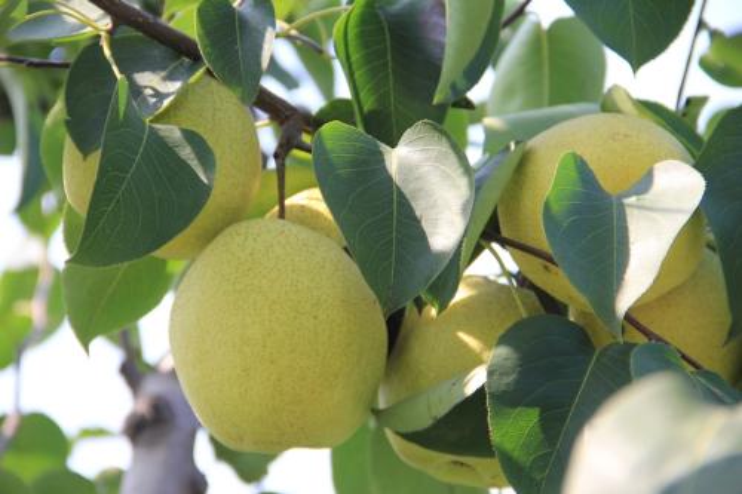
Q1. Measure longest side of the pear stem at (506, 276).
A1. Around 3.6 centimetres, longest side.

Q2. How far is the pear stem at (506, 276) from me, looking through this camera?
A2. 84.1 centimetres.

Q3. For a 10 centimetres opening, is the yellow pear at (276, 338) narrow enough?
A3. Yes.

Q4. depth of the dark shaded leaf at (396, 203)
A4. Roughly 75.1 centimetres.

